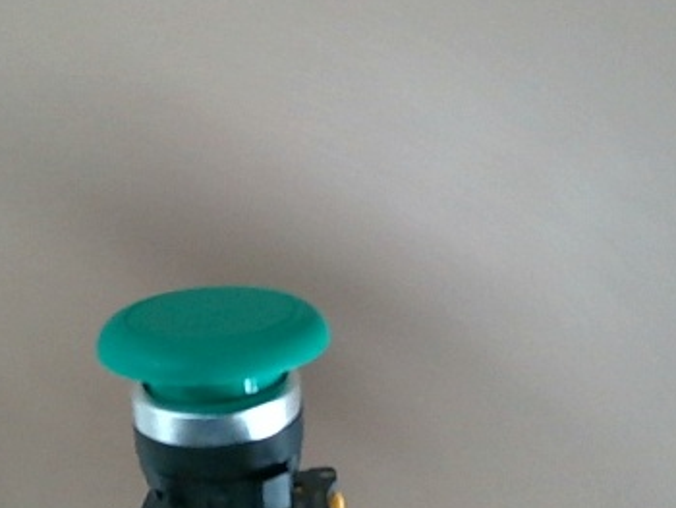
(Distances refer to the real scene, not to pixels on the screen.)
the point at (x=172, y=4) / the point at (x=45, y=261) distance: 0.128 m
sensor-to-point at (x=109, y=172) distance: 0.332 m
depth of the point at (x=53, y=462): 0.345 m
